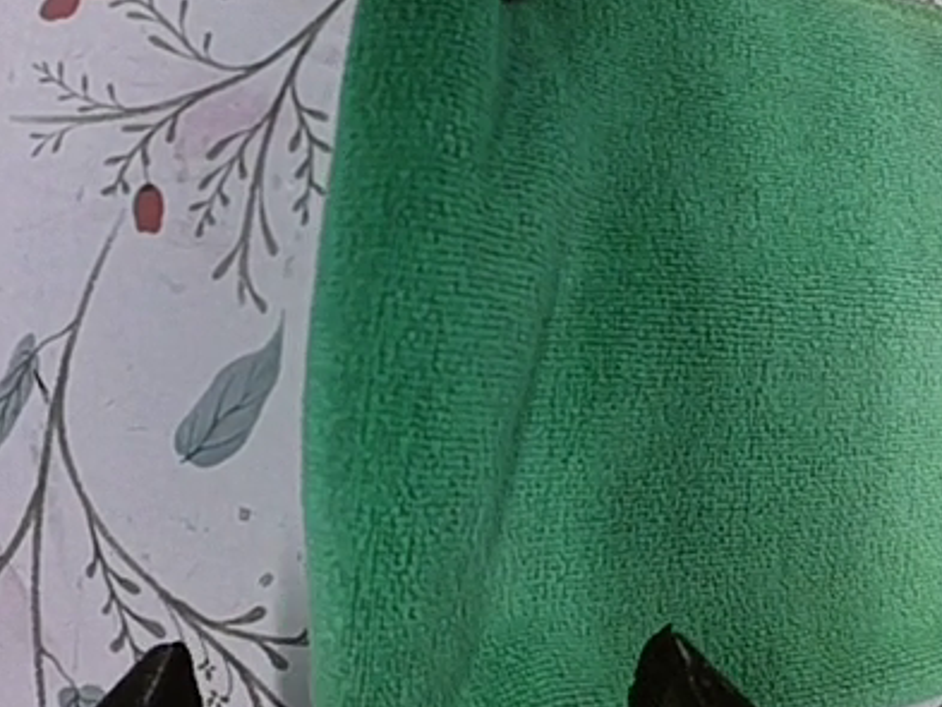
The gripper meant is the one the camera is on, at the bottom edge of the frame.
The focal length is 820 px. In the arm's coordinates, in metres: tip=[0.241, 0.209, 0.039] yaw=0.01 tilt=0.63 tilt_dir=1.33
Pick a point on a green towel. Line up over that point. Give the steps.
Green towel: at (741, 315)
Where the gripper would land: (397, 646)
Error right in the picture ≈ 0.066 m
Error up in the picture ≈ 0.049 m
Picture right, in the arm's axes = (cos(yaw), sin(yaw)) = (cos(0.01), sin(0.01)) = (1.000, 0.010)
Picture up, in the arm's axes = (-sin(yaw), cos(yaw)) = (-0.010, 1.000)
Move = error right × picture right + error up × picture up = 0.066 × (1.000, 0.010) + 0.049 × (-0.010, 1.000) = (0.066, 0.050) m
New position = tip + move = (0.241, 0.209) + (0.066, 0.050) = (0.307, 0.259) m
Length of the move = √(0.066² + 0.050²) = 0.083 m
Already lined up (within 0.02 m)? 0.083 ≥ 0.02, so no
